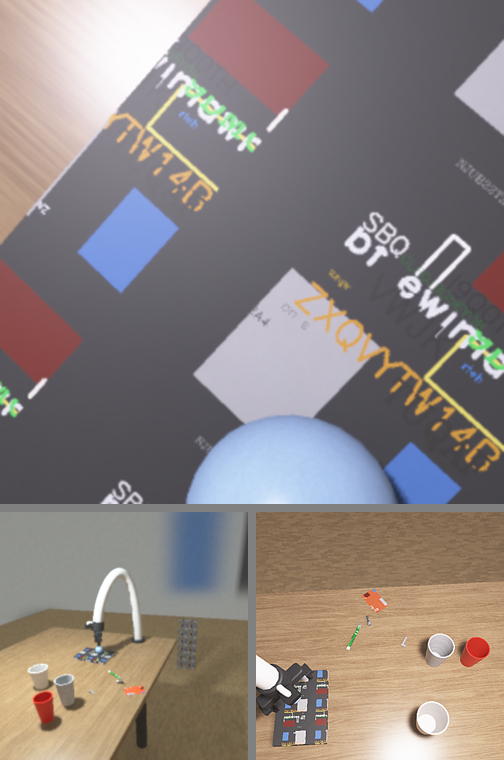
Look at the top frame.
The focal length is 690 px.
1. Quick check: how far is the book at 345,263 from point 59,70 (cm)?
9 centimeters
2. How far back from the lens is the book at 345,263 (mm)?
161 millimeters, roughly.
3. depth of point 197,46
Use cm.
It's 17 centimeters away.
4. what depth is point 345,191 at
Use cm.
Approximately 16 centimeters.
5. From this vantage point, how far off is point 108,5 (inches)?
Roughly 7 inches from the viewpoint.
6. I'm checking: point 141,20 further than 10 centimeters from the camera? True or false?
true
